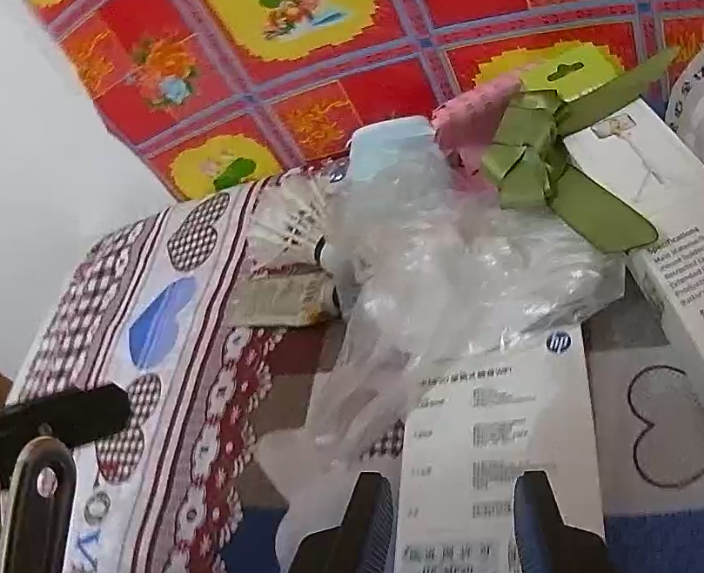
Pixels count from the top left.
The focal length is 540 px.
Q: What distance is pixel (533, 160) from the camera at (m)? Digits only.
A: 0.247
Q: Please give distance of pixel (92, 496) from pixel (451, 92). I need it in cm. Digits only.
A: 38.2
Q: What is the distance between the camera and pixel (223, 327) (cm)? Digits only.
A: 36.4
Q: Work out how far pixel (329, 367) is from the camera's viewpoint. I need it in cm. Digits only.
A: 29.4
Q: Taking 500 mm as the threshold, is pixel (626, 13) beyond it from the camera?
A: No.
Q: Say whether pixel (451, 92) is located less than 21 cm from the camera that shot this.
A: No.
